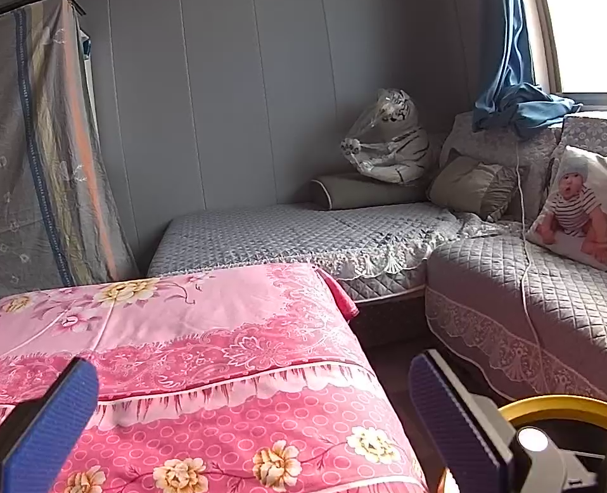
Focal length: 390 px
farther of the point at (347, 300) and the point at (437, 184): The point at (437, 184)
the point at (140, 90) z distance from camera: 5.9 ft
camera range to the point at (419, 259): 4.2 ft
